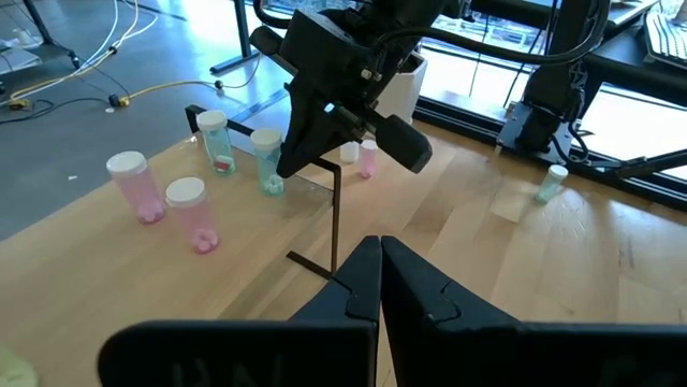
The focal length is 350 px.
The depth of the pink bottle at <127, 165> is 272 mm.
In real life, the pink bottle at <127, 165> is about 65 mm long.
